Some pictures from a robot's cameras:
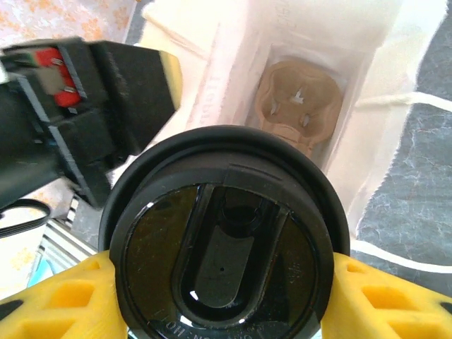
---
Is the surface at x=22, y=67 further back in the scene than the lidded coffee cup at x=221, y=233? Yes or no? yes
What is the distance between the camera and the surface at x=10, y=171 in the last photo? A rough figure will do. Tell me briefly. 11 cm or so.
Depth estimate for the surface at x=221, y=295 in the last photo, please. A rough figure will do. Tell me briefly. Roughly 8 cm.
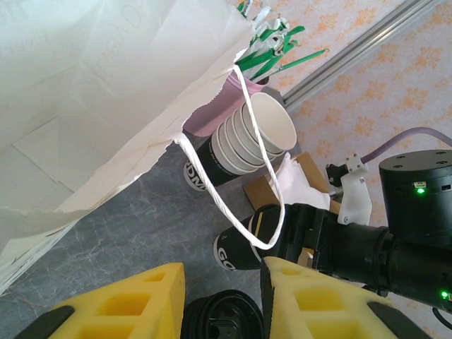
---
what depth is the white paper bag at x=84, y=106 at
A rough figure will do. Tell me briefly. Depth: 34 cm.
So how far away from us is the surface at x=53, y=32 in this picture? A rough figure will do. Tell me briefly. Roughly 22 cm.
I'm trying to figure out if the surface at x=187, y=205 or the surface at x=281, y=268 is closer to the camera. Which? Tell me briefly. The surface at x=281, y=268 is closer to the camera.
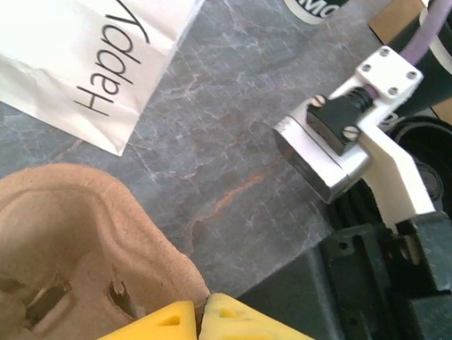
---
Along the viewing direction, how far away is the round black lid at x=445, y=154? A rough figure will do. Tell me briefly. Somewhere near 28 cm.
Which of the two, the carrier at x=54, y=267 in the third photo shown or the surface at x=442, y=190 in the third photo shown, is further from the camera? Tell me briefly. It would be the surface at x=442, y=190 in the third photo shown.
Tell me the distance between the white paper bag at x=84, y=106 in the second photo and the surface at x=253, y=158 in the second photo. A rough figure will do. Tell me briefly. Estimated: 22 cm.
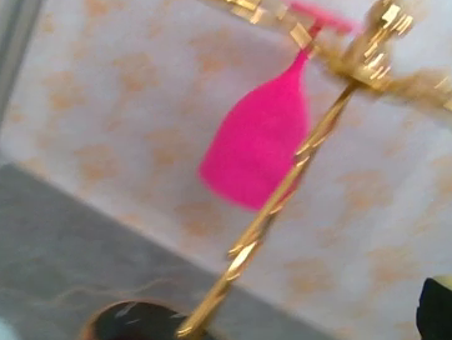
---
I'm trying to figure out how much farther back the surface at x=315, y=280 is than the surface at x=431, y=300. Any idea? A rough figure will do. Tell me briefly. That's about 51 cm.
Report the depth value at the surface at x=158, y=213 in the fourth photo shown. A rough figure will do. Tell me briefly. Depth: 60 cm.
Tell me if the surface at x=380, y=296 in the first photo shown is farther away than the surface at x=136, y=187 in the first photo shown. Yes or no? no
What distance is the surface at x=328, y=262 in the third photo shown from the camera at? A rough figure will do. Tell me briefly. That's 13 cm.
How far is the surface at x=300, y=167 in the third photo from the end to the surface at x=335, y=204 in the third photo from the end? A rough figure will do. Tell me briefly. Roughly 12 cm in a straight line.
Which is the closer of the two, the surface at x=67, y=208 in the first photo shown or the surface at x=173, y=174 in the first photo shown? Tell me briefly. The surface at x=173, y=174 in the first photo shown.
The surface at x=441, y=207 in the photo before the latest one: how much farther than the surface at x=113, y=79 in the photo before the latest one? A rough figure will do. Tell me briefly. Roughly 10 cm.
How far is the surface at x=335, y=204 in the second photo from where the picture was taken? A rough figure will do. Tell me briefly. Estimated at 66 cm.
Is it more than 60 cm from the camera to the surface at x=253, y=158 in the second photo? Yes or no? no
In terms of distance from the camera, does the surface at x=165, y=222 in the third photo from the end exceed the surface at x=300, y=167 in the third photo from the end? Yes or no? no
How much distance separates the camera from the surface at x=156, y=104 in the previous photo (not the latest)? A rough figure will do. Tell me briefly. Roughly 26 cm.
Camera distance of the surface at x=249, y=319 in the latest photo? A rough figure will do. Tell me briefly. Its depth is about 54 cm.
